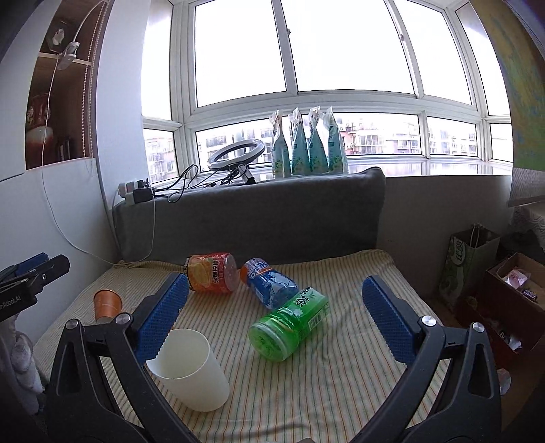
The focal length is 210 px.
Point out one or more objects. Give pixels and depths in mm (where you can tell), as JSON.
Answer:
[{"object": "paper bag", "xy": [466, 266]}, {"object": "white cup", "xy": [190, 368]}, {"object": "green bottle", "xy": [289, 323], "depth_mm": 240}, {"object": "cardboard box", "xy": [510, 300]}, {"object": "orange drink can", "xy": [213, 272], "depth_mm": 374}, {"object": "grey cushion", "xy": [252, 218], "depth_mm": 516}]

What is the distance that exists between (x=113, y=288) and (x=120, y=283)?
1.04 inches

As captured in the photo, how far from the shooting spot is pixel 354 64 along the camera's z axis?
1018 mm

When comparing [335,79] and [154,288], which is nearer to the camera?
[154,288]

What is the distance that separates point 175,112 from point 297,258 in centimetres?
118.3

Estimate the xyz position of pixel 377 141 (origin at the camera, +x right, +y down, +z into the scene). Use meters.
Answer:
(0.659, -0.467, 1.153)

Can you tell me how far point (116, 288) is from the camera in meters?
0.421

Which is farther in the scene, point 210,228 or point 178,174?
point 178,174

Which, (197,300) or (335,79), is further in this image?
(335,79)

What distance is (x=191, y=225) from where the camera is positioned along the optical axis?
53.0 cm

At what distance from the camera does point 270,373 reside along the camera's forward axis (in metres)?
0.214

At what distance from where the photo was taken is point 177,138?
45.79 inches

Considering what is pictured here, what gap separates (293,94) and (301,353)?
124.2 cm

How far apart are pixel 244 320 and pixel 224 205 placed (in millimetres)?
287

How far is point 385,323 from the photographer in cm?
7.4

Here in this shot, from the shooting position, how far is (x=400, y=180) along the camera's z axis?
462mm

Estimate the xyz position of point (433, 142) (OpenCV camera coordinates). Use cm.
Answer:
(110.4, -50.0, 107.1)

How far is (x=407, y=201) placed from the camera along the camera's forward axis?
18.70 inches
